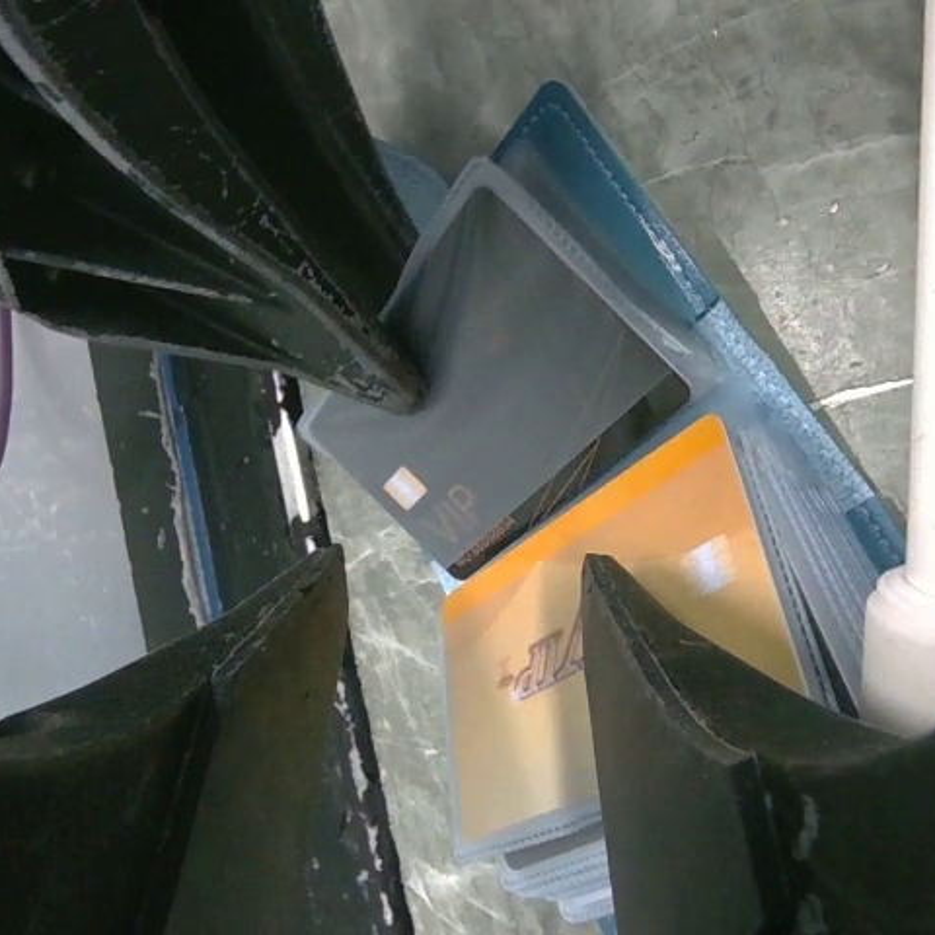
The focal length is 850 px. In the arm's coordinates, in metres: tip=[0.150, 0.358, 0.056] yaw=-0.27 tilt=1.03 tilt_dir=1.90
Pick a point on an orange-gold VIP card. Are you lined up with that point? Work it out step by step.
Orange-gold VIP card: pixel (663, 517)
Where the gripper would land, going straight down: (563, 547)
Error right in the image: about 0.025 m
Error up in the image: about 0.009 m
Image right, in the arm's axes = (cos(yaw), sin(yaw)) = (cos(-0.27), sin(-0.27)) = (0.964, -0.267)
Image up, in the arm's axes = (-sin(yaw), cos(yaw)) = (0.267, 0.964)
Move = error right * image right + error up * image up = 0.025 * (0.964, -0.267) + 0.009 * (0.267, 0.964) = (0.027, 0.002) m
Target = tip + move = (0.150, 0.358) + (0.027, 0.002) = (0.177, 0.360) m
Distance to move = sqrt(0.027^2 + 0.002^2) = 0.027 m
Lined up (within 0.02 m)? 0.027 >= 0.02, so no
